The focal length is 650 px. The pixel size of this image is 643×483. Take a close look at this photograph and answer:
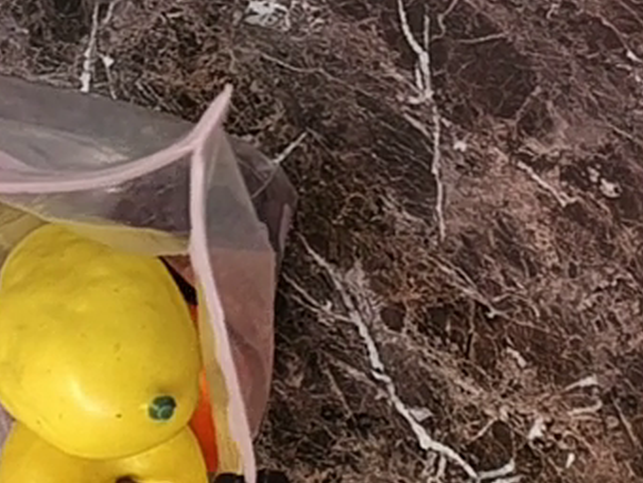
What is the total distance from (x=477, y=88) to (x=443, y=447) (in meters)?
0.230

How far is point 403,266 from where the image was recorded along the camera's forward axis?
387 millimetres

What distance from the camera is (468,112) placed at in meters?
0.413

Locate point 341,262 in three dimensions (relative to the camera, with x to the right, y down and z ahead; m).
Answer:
(0.012, 0.012, 0.384)

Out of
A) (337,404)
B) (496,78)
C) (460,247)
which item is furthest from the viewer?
(496,78)

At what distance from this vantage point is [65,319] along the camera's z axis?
0.112 m

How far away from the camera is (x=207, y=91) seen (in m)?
0.401

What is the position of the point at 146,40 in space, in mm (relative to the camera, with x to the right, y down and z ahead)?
(-116, -133, 406)

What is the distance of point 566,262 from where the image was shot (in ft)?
1.299

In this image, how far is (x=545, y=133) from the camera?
1.359ft

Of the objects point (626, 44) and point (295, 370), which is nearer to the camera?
point (295, 370)

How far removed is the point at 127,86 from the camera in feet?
1.305

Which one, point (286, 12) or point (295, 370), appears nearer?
point (295, 370)

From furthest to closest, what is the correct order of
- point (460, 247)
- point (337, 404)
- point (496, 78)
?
point (496, 78) → point (460, 247) → point (337, 404)

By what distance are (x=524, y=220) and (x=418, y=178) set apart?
7.4 cm

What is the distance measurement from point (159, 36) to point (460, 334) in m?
0.272

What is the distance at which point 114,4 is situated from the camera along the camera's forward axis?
0.411m

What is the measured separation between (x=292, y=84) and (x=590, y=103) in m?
0.210

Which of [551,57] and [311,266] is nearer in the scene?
[311,266]

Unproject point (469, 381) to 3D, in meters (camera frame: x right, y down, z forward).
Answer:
(0.089, 0.084, 0.375)

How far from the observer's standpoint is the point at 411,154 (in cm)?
40.3

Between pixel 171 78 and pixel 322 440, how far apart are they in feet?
0.798

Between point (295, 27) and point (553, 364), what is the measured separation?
0.898 ft
